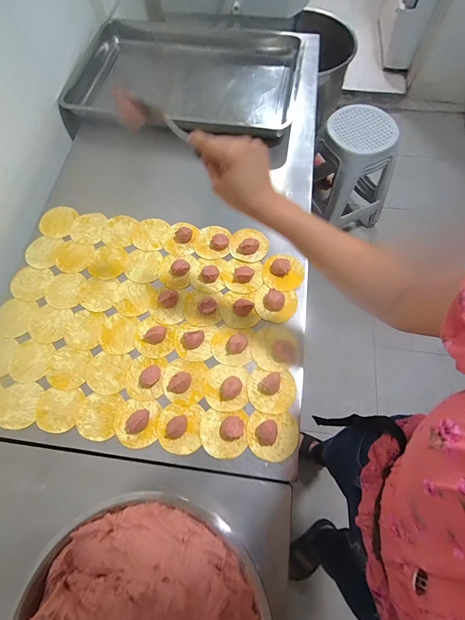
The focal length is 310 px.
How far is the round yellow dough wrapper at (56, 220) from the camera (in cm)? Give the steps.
Edges: (39, 222), (74, 222)
Physical size ~ 8.0 cm
Apparent size = 74 - 39 = 35 px
Depth = focal length * physical size / apparent size = 310 * 8.0 / 35 = 70.9 cm
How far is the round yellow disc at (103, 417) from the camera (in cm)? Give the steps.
Edges: (96, 393), (96, 441)
Physical size ~ 8.3 cm
Apparent size = 441 - 393 = 48 px
Depth = focal length * physical size / apparent size = 310 * 8.3 / 48 = 53.6 cm
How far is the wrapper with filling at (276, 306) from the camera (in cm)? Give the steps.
Edges: (254, 304), (298, 304)
Physical size ~ 8.4 cm
Apparent size = 298 - 254 = 44 px
Depth = focal length * physical size / apparent size = 310 * 8.4 / 44 = 59.2 cm
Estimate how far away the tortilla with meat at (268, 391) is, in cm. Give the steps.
Edges: (247, 391), (297, 391)
Physical size ~ 8.6 cm
Apparent size = 297 - 247 = 50 px
Depth = focal length * physical size / apparent size = 310 * 8.6 / 50 = 53.3 cm
